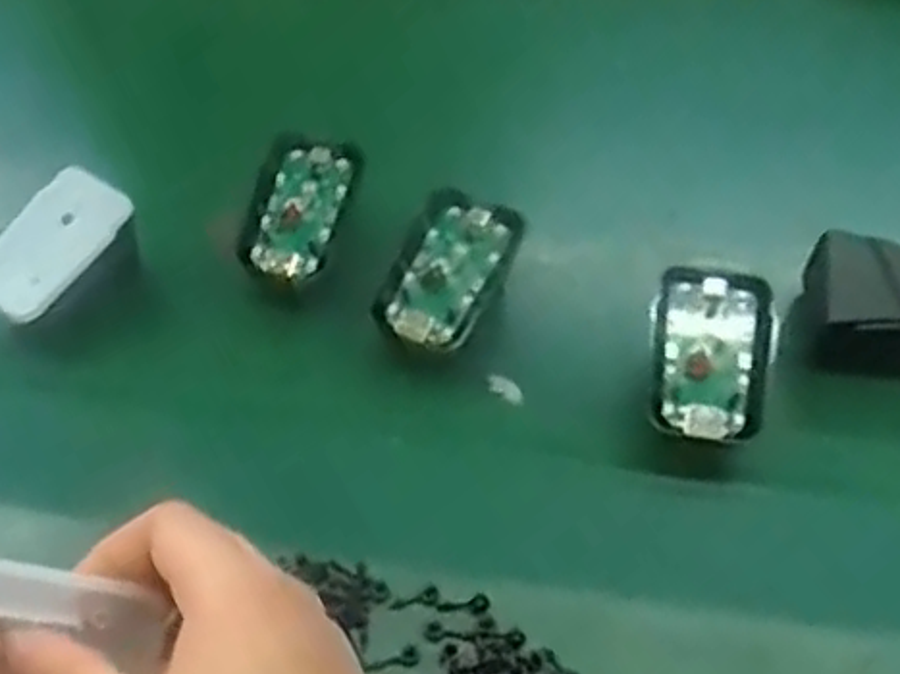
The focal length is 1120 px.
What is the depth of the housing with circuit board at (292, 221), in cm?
48.1
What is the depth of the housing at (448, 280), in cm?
45.6
